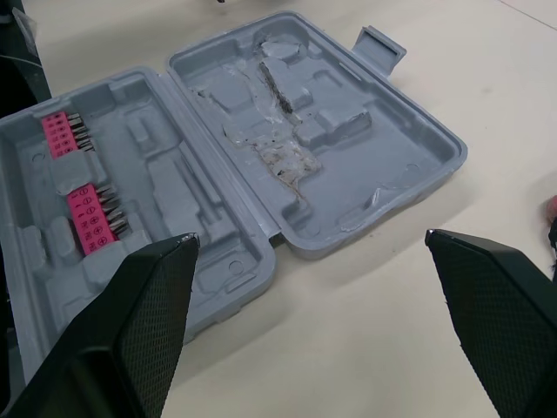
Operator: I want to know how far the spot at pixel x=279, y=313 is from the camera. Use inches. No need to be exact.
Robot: 7 in
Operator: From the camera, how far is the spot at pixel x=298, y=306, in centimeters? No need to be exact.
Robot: 17 cm
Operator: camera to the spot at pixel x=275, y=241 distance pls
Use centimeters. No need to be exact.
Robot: 19 cm
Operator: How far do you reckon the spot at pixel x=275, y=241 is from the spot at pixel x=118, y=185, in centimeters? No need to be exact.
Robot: 11 cm
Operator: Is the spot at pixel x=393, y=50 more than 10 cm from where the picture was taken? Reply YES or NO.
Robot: YES
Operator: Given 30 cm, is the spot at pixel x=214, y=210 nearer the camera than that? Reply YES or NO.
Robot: YES
